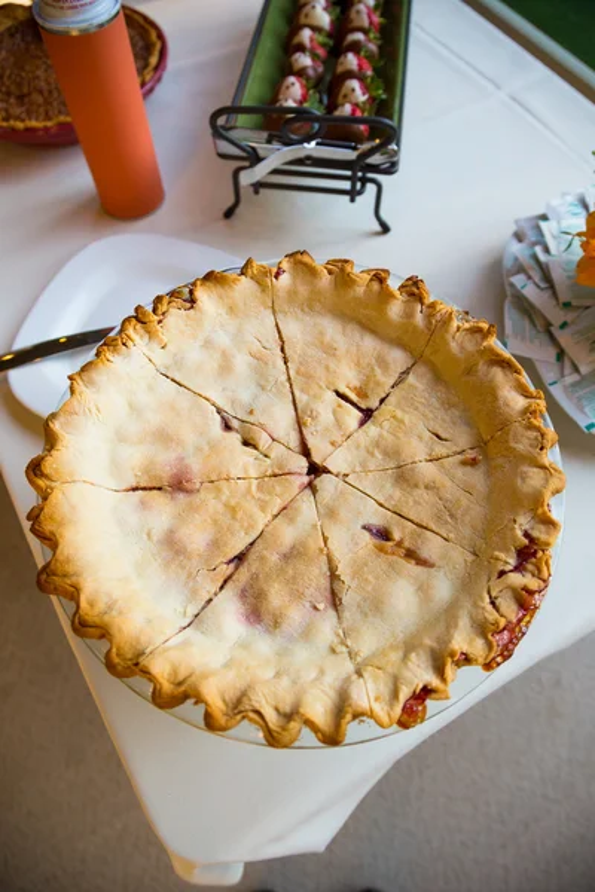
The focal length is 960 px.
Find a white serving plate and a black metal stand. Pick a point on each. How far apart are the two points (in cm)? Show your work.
White serving plate: at (103, 302), depth ≈ 59.3 cm
Black metal stand: at (311, 162), depth ≈ 59.9 cm
Difference in the image plane ≈ 15.6 cm
Depth difference = 59.9 − 59.3 = 0.6 cm
Straight-line distance = √(difference in the image plane² + depth difference²) = √(15.6² + 0.6²) = 15.6 cm
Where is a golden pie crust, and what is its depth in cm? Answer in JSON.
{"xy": [299, 497], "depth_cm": 46.9}
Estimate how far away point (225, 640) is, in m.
0.43
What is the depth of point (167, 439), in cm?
47.6
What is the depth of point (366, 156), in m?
0.58
